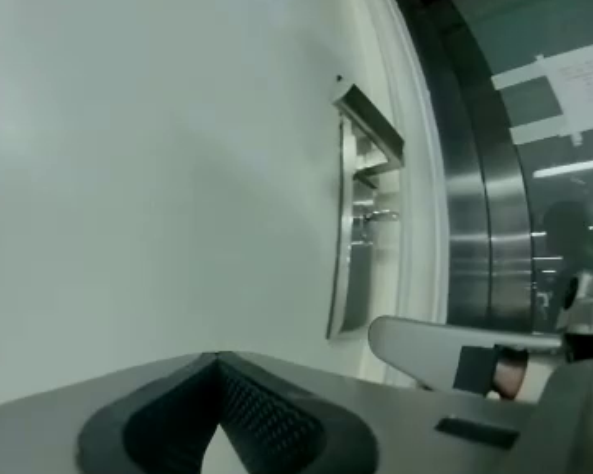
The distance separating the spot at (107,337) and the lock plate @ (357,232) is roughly 25.8 cm.
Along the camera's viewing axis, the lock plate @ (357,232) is 28.9 cm out.
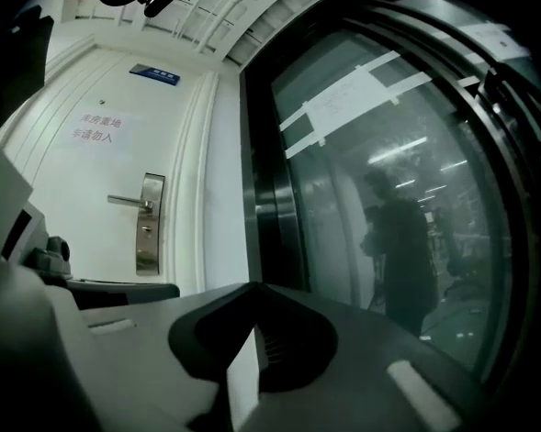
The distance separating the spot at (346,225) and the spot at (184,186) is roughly 54.8 cm.
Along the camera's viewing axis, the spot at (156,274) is 32.6 cm out.
